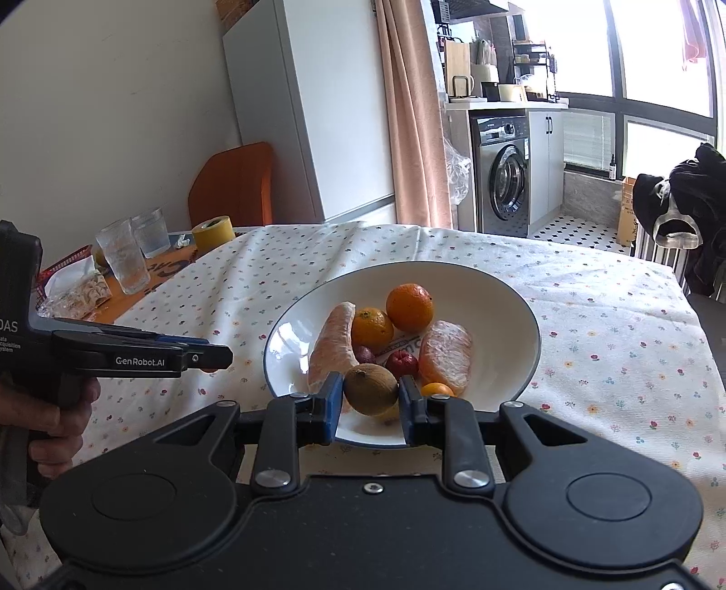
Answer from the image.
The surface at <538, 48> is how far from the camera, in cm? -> Somewhere near 184 centimetres.
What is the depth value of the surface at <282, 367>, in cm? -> Maybe 24 centimetres.
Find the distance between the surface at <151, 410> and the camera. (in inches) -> It's 10 inches away.
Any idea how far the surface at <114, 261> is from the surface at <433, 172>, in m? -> Straight line: 1.13 metres.
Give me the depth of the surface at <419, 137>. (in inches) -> Around 46 inches.
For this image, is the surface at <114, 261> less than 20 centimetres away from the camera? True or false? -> false
